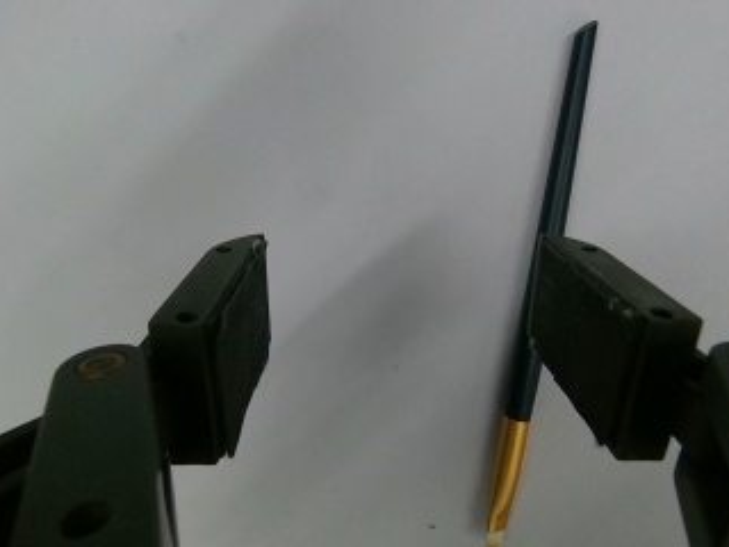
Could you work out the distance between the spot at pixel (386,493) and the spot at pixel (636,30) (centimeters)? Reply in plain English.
roughly 14.9 cm
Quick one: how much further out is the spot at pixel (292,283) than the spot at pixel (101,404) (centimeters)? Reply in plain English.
I'd say 8.2 cm.
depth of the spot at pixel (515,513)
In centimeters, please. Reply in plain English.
I'd estimate 14.9 cm.
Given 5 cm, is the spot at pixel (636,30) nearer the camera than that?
No
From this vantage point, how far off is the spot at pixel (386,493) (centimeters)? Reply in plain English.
It's about 15.1 cm away.
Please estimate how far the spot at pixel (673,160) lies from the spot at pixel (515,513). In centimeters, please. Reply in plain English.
Around 11.2 cm.
